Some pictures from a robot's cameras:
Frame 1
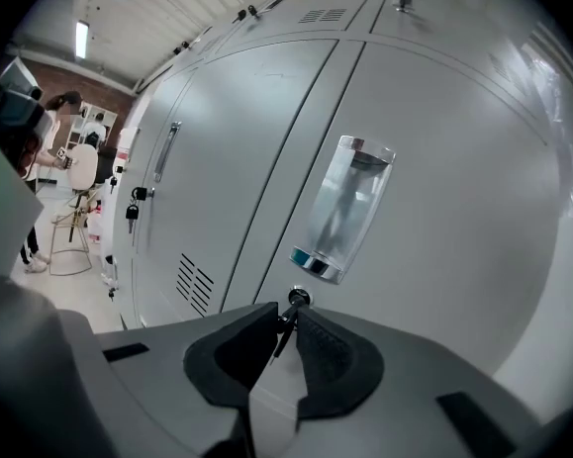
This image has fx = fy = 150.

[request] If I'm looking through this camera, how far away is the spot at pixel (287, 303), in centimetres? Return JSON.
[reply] {"result_cm": 11.4}
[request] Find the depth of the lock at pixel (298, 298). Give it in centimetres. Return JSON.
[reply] {"result_cm": 10.9}
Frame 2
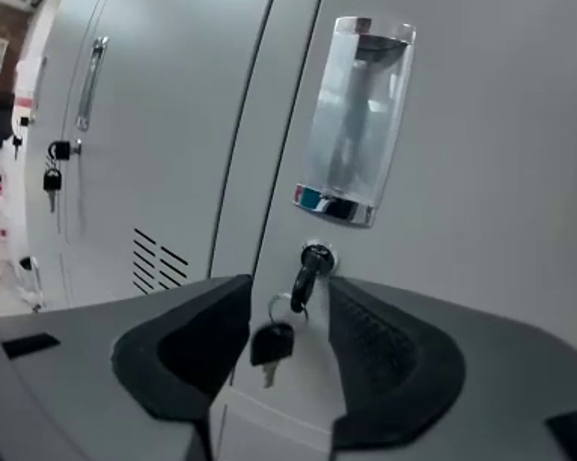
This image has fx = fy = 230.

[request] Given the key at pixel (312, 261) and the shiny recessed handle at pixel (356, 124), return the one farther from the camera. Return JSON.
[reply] {"result": "key"}
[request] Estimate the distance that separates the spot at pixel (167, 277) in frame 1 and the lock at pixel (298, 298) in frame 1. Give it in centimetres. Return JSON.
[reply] {"result_cm": 20.4}
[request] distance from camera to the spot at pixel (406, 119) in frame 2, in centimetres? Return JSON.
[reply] {"result_cm": 8.9}
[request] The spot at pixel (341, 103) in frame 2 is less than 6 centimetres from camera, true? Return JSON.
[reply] {"result": false}
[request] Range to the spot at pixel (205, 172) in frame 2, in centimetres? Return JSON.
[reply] {"result_cm": 13.5}
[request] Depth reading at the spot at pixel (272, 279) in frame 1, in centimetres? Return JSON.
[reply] {"result_cm": 11.9}
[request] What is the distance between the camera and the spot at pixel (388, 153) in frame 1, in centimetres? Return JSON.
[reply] {"result_cm": 8.8}
